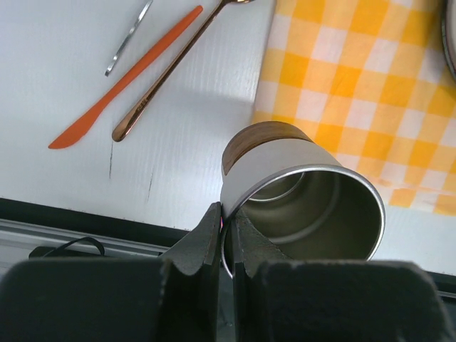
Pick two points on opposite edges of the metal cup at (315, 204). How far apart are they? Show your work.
True size ≈ 9.6 cm
Edge pixels: (223, 154), (380, 240)
Size in pixels = √((380 − 223)² + (240 − 154)²) = 179 px
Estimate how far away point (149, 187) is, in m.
0.280
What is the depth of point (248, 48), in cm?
23.9
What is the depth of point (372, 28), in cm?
23.2
